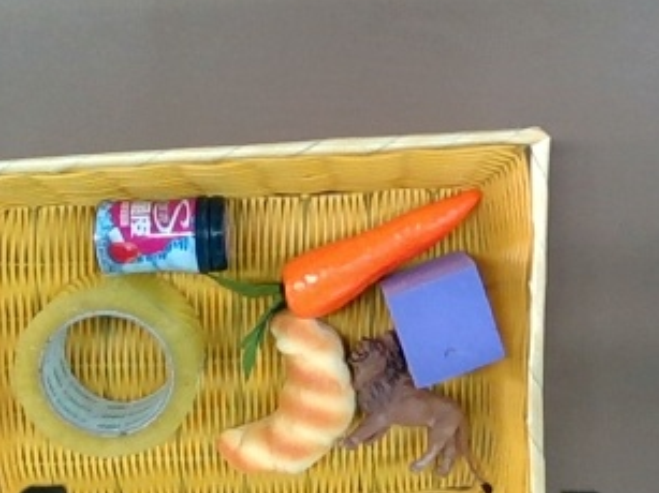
what is distance of pixel 265,369 to the camera
Give it in m. Return JSON.
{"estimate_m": 0.577}

depth from camera for pixel 101,35
Give it in m. Return JSON.
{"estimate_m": 0.534}

What depth would a depth sensor at the camera report for pixel 305,269? Give it in m. Return JSON.
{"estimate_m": 0.525}

Let me check the distance from pixel 101,35 to pixel 383,211. Give it in m. Return JSON.
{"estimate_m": 0.214}

distance from camera to pixel 46,172? Give it in m. Return JSON.
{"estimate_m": 0.491}

